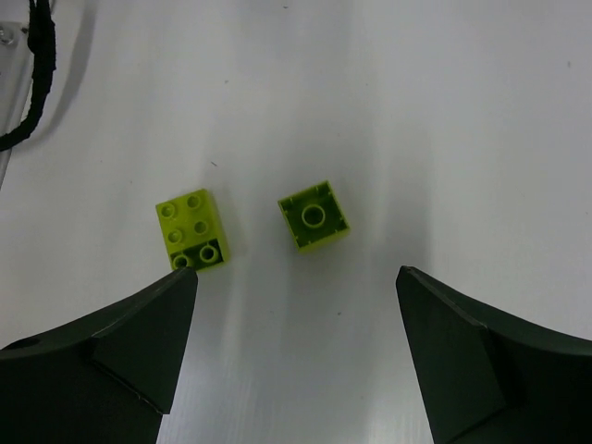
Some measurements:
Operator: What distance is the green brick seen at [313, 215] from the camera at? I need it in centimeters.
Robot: 20.9 centimeters from the camera.
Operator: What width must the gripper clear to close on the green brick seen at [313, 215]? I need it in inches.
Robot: About 1.2 inches.
